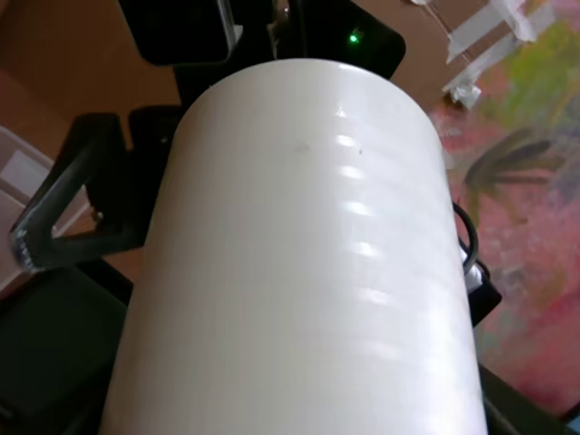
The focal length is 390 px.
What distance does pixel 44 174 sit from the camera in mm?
653

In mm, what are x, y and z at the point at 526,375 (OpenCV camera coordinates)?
(751, 501, 1224)

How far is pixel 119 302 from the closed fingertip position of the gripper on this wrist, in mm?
656

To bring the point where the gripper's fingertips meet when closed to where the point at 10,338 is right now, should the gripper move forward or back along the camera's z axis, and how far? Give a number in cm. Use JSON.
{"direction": "forward", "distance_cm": 41.0}

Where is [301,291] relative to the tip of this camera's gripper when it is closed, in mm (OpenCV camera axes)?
(2, -22, -30)

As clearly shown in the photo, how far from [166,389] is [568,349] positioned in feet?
4.84

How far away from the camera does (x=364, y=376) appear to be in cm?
6.0

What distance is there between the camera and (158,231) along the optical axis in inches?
3.35

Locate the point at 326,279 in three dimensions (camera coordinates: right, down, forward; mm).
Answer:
(6, 11, 67)

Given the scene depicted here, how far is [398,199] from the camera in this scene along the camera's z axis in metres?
0.08

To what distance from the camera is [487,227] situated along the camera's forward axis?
107.8 centimetres

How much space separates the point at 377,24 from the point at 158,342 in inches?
8.41

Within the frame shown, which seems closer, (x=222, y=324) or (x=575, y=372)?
(x=222, y=324)

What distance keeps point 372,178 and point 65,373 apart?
59.0 cm

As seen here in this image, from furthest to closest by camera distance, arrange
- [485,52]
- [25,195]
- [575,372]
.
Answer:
[575,372] → [485,52] → [25,195]

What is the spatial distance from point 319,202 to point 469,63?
1.01 metres

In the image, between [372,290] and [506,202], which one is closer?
[372,290]

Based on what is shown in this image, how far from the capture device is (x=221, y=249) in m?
0.07

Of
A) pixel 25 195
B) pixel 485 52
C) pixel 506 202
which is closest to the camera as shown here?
pixel 25 195

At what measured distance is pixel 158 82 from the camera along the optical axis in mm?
874

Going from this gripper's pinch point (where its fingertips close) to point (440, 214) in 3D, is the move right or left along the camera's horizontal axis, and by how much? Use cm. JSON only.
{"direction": "right", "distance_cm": 3.4}

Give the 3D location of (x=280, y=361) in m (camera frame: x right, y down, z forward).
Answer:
(-0.001, 0.022, 0.060)

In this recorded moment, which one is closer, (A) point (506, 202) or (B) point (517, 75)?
(B) point (517, 75)

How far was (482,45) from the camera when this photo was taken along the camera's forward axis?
0.90 m

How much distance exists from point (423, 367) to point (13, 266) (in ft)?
2.21

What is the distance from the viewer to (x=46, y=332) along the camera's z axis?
0.54m
